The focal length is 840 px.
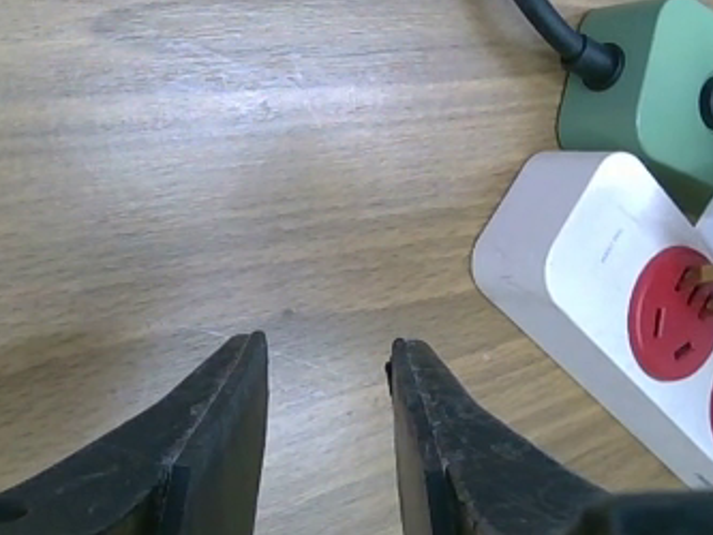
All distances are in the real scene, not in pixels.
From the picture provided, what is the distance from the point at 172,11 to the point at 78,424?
0.295 feet

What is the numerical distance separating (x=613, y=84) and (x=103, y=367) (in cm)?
14.6

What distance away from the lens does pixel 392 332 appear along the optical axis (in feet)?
0.703

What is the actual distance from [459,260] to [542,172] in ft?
0.105

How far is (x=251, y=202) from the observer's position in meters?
0.192

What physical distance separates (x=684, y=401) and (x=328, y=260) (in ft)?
0.354

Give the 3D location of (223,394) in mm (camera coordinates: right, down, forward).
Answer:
(-18, 17, 112)

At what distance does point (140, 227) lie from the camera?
0.179 metres

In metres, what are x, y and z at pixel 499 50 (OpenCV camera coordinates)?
(0.038, -0.058, 0.224)

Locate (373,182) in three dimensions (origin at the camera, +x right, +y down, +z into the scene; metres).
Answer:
(0.004, -0.021, 0.208)

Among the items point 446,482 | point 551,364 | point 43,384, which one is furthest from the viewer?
point 551,364

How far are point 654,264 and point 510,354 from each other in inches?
1.81

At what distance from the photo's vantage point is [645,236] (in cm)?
21.6

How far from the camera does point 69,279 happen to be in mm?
173

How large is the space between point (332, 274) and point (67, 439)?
7.1 cm

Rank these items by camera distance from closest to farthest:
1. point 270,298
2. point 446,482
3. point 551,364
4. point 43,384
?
1. point 446,482
2. point 43,384
3. point 270,298
4. point 551,364

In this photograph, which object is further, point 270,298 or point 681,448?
point 681,448

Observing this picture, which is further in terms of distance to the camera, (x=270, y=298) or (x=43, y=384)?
(x=270, y=298)

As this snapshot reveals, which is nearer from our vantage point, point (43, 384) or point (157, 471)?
point (157, 471)

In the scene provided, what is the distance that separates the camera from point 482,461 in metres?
0.088

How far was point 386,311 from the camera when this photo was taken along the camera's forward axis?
213 mm

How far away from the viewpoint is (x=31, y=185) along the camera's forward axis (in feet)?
0.550

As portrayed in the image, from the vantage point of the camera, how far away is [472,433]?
9.7 centimetres
